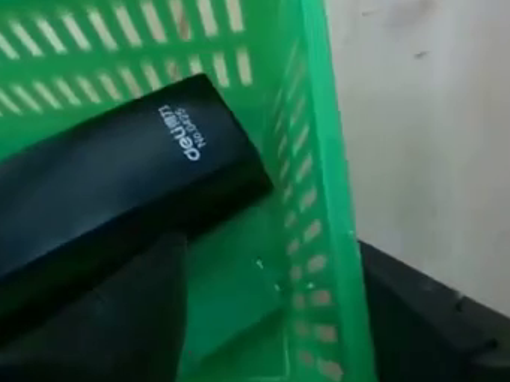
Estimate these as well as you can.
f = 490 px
I want to know how far the black stapler at (18, 232) is from the camera. Use centimetres. No need to be exact.
11 centimeters or so.
Which way, and how far, should the hand shift sideways to be centered on the black stapler at (18, 232), in centimetres? No need to be exact.
Probably 5 centimeters to the left.
